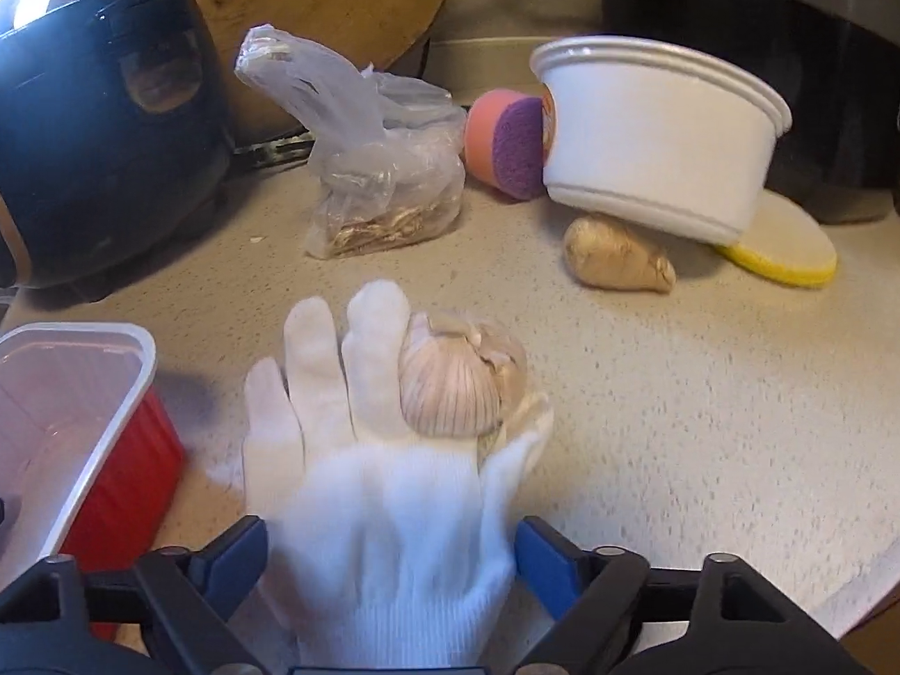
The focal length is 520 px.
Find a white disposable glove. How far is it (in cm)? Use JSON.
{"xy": [389, 534], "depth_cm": 13.7}
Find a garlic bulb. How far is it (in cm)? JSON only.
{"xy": [462, 371], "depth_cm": 16.4}
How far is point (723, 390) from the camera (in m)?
0.196
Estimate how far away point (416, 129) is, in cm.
27.6
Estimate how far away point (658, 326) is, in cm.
22.6
